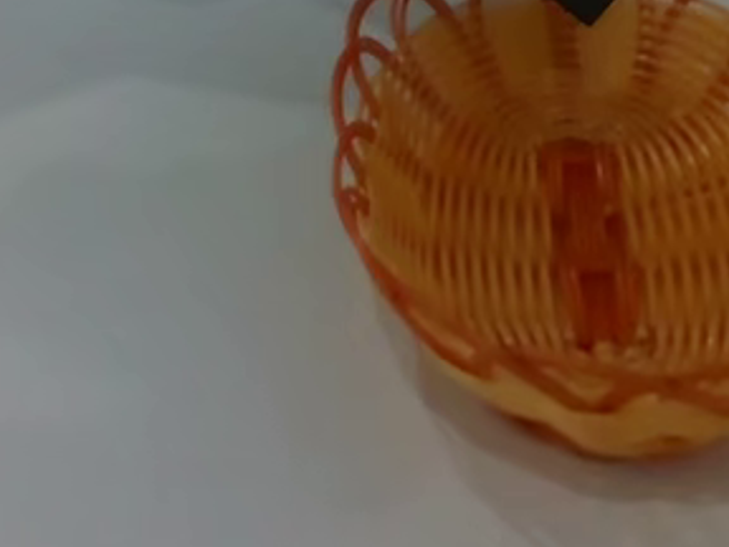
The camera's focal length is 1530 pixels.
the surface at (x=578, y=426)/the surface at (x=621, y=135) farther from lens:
The surface at (x=621, y=135)
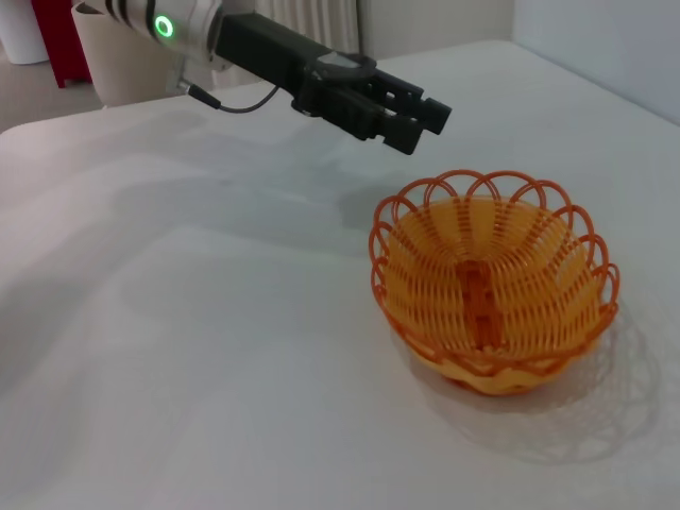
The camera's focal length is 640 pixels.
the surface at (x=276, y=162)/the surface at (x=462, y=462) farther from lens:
The surface at (x=276, y=162)
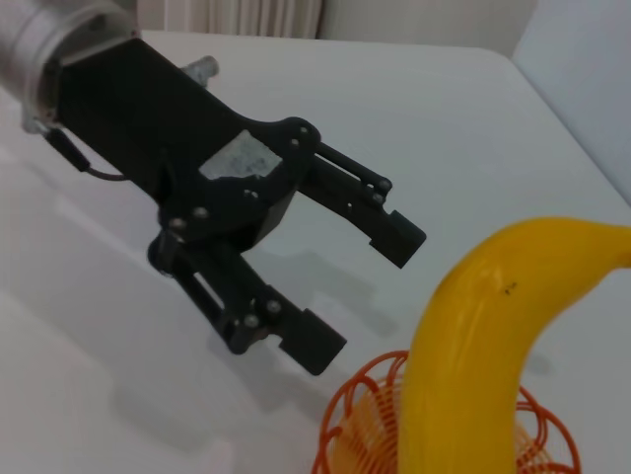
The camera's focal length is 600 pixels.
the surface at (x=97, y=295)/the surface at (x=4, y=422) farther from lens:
The surface at (x=97, y=295)
